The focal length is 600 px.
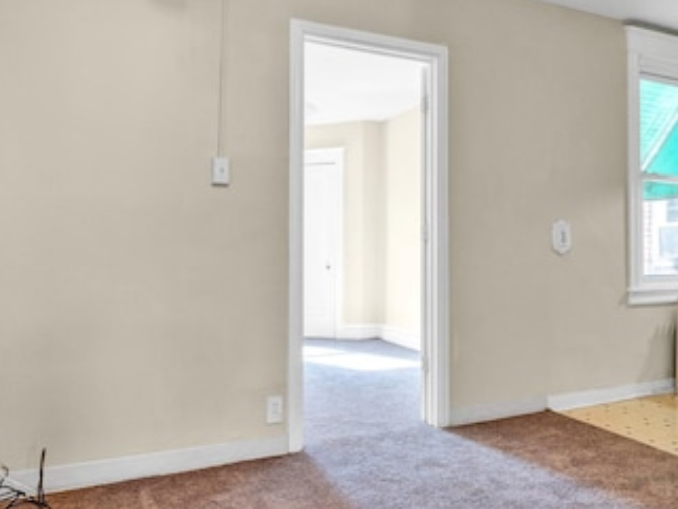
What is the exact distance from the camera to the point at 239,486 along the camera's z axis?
2.64m

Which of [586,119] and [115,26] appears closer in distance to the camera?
[115,26]

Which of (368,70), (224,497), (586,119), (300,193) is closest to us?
(224,497)

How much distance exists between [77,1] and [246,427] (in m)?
2.06

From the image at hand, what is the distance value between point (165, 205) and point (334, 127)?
469cm

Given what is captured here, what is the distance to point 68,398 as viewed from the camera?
2697 millimetres

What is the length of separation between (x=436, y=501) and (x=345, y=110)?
4912 millimetres

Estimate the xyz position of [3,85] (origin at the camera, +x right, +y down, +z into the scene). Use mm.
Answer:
(-1350, -694, 2608)

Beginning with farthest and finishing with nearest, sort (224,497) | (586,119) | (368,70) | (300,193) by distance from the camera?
(368,70), (586,119), (300,193), (224,497)

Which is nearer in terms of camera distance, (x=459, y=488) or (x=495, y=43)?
(x=459, y=488)

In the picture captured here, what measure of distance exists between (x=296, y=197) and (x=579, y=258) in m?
1.97

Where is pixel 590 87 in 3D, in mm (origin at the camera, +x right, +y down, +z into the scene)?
(1705, -1127, 3837)

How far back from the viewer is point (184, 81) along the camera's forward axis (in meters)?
2.87

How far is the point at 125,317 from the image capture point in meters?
2.78

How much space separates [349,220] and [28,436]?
493 centimetres

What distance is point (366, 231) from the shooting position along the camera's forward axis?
7.11 m

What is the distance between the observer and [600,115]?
3.87 meters

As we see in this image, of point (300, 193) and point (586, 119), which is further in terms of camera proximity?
point (586, 119)

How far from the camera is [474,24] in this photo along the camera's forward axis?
350 centimetres

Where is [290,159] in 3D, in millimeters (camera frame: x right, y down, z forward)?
(-227, -480, 3040)

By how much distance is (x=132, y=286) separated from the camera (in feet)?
9.16

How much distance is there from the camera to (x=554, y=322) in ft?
12.1

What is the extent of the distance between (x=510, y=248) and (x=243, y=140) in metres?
1.71
